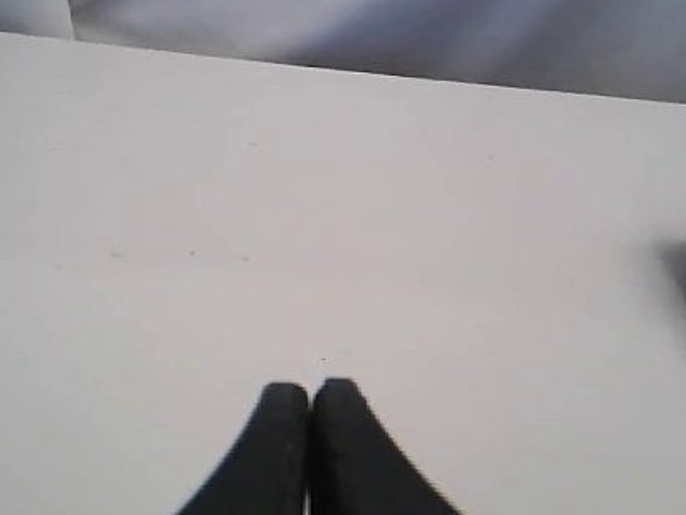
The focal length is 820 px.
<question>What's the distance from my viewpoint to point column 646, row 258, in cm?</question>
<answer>About 48.7 centimetres</answer>
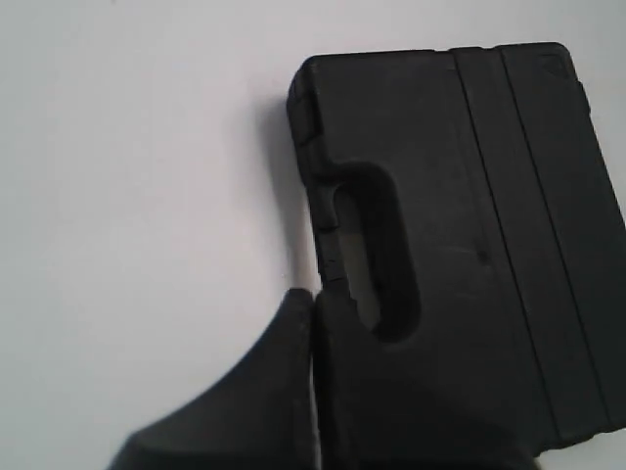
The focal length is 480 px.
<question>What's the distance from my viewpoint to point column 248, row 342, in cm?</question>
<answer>About 32.1 centimetres</answer>
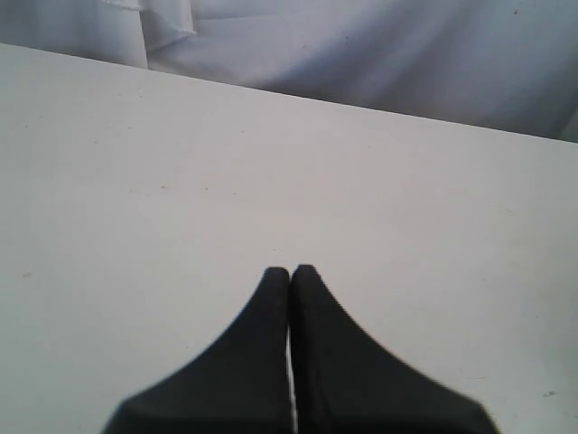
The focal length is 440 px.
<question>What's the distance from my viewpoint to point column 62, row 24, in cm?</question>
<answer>About 79.6 centimetres</answer>
